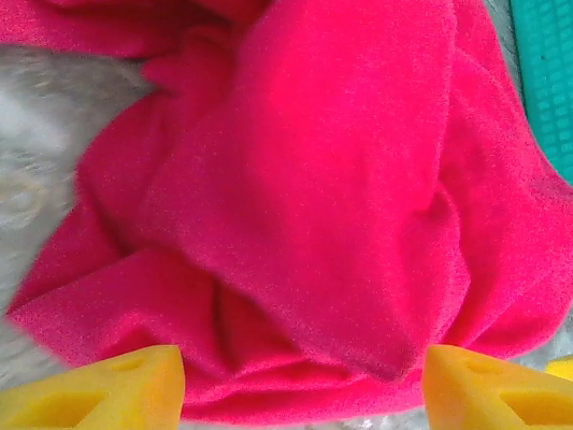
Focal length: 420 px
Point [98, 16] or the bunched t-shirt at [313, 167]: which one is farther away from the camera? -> point [98, 16]
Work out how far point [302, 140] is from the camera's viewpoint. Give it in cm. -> 9.9
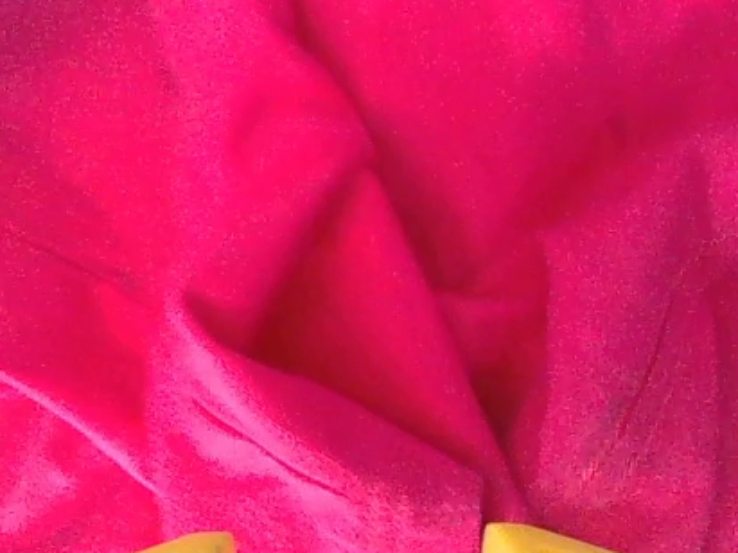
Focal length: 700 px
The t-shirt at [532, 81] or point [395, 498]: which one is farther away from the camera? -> t-shirt at [532, 81]
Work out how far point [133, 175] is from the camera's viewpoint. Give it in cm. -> 20.7
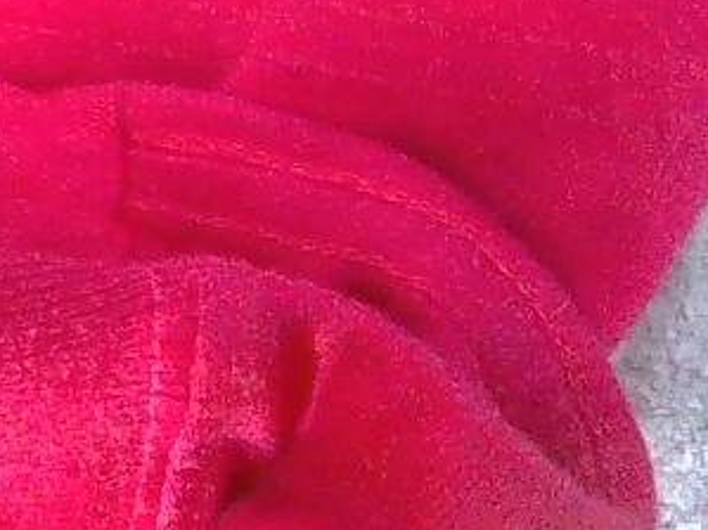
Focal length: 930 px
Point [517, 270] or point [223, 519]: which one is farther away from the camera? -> point [517, 270]
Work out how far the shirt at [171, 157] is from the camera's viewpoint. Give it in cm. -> 11.6
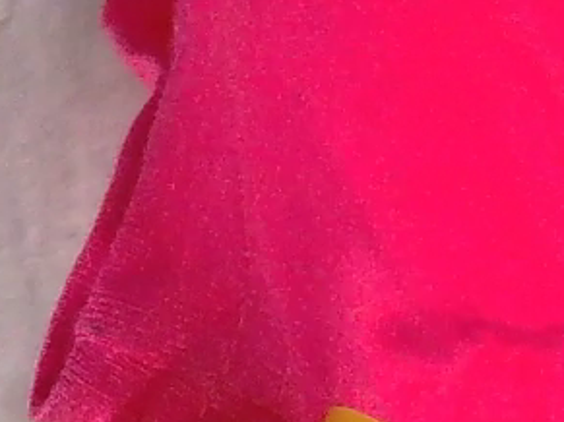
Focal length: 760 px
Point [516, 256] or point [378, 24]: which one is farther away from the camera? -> point [516, 256]
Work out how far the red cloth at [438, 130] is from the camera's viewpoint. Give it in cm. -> 36.3
